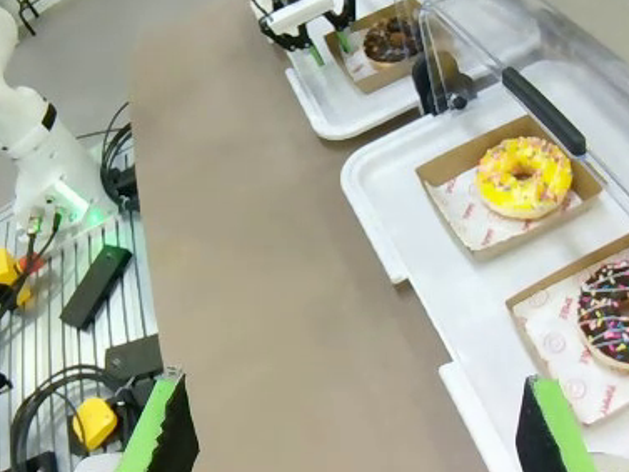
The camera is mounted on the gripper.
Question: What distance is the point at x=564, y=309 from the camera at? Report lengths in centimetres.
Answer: 48.7cm

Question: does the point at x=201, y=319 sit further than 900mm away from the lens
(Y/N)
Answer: N

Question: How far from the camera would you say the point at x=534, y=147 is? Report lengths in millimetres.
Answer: 567mm

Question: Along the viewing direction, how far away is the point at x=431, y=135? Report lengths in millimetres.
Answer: 641mm

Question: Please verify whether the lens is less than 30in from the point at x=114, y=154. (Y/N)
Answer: N

